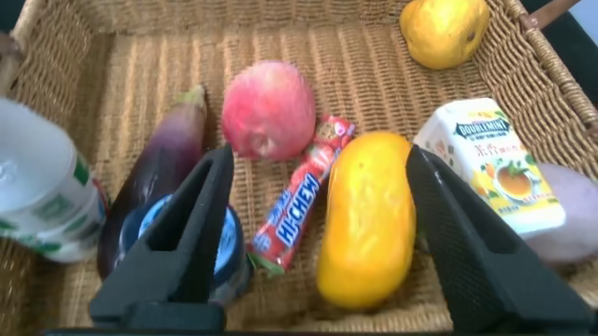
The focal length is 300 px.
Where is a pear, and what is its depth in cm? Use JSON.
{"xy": [444, 27], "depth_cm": 26.0}
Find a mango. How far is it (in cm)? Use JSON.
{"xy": [367, 219], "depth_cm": 17.8}
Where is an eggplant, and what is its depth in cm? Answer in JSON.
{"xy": [164, 163], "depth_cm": 19.5}
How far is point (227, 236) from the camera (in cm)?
13.5
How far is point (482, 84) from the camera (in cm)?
29.7
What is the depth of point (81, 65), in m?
0.279
